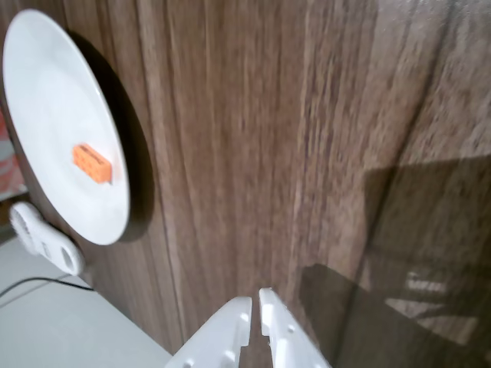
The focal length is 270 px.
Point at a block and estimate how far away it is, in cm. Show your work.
Location: (92, 164)
Edges: (73, 147), (111, 179)
Apparent span = sqrt((111 - 73)^2 + (179 - 147)^2) = 50 px
Actual span ≈ 4.2 cm
Distance = focal length * actual span / apparent span = 270 * 4.2 / 50 = 22.7 cm
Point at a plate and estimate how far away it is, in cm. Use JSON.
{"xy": [45, 93], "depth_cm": 24.7}
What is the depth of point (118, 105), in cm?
20.1
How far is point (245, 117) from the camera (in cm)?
13.4
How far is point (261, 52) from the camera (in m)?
0.118
